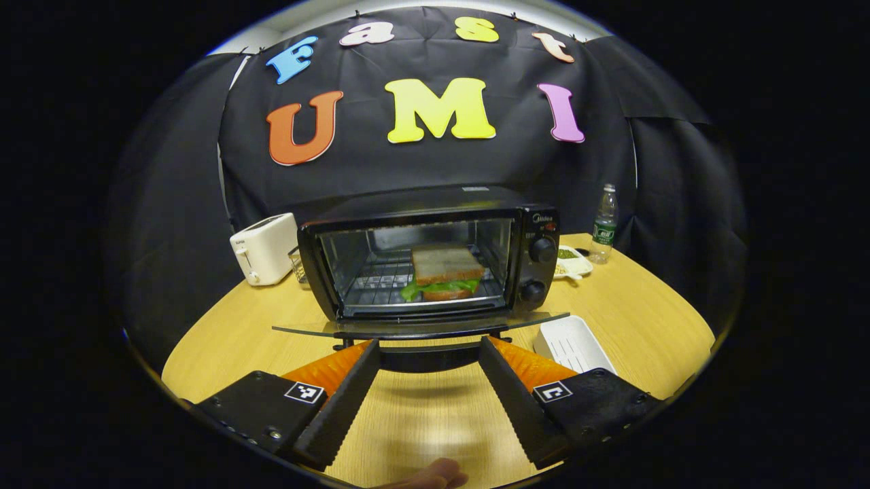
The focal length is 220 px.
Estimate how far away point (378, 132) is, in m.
0.567
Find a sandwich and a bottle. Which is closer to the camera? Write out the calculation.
Sandwich: pixel (448, 270), depth ≈ 30.8 cm
Bottle: pixel (605, 219), depth ≈ 38.6 cm
Comparison: 30.8 < 38.6
Closer: sandwich
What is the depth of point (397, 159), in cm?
60.4
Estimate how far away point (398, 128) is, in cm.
56.7
